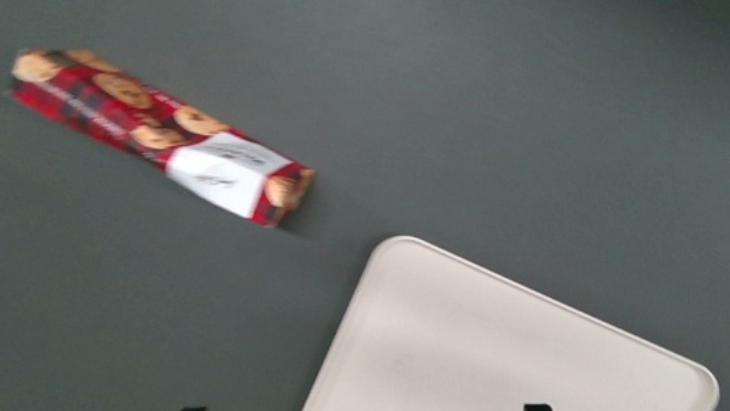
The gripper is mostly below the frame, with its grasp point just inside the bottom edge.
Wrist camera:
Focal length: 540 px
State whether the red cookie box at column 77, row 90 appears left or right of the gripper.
left
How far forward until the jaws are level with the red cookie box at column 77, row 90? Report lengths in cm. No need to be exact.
29 cm
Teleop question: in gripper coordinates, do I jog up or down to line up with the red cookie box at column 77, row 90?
up
